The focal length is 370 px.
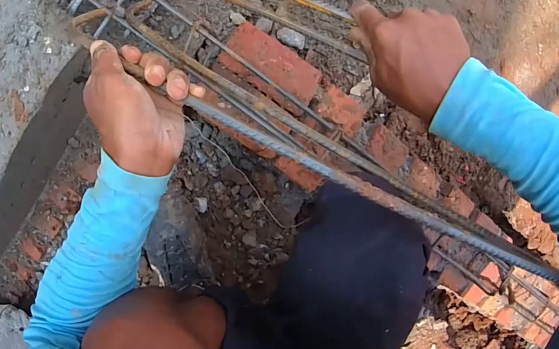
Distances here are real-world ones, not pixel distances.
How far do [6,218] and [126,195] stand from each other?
337 millimetres

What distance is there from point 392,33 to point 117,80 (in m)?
0.22

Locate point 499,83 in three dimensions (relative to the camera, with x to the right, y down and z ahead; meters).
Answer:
(0.183, -0.058, 0.256)

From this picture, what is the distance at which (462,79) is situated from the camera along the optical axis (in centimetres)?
25.3

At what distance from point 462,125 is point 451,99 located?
0.070 ft

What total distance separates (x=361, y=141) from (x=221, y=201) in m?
0.26

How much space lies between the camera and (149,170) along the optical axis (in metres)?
0.28

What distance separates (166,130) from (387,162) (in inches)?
17.08

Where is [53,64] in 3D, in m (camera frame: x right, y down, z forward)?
(-0.250, -0.112, 0.337)

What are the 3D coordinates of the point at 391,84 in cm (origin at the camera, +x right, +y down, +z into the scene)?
(9.3, -6.8, 28.3)

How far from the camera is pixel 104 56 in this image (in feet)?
0.88

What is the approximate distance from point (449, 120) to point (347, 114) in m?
0.33

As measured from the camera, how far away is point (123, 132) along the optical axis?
25.8 cm

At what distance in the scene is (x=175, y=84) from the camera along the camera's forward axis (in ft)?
0.89

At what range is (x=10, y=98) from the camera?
0.33 metres

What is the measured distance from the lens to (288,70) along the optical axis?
55.5cm

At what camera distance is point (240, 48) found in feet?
1.75

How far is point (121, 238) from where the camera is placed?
294 mm
